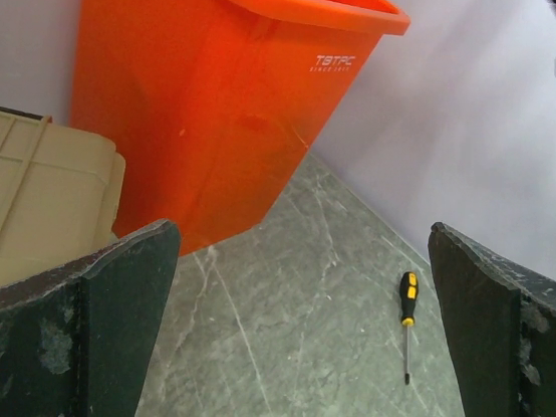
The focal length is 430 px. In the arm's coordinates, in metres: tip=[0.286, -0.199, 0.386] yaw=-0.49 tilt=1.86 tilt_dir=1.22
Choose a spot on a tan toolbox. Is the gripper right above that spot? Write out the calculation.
Tan toolbox: at (9, 180)
Spot straight below the gripper: below the image
Error right in the image ≈ -0.160 m
Error up in the image ≈ 0.126 m
Image right, in the arm's axes = (cos(yaw), sin(yaw)) = (cos(-0.49), sin(-0.49)) = (0.882, -0.471)
Image up, in the arm's axes = (-sin(yaw), cos(yaw)) = (0.471, 0.882)
Move = error right × image right + error up × image up = -0.160 × (0.882, -0.471) + 0.126 × (0.471, 0.882) = (-0.082, 0.186) m
Target = tip + move = (0.286, -0.199) + (-0.082, 0.186) = (0.204, -0.013) m
Distance to move = √((-0.082)² + 0.186²) = 0.203 m
Lined up (within 0.02 m)? 0.203 ≥ 0.02, so no
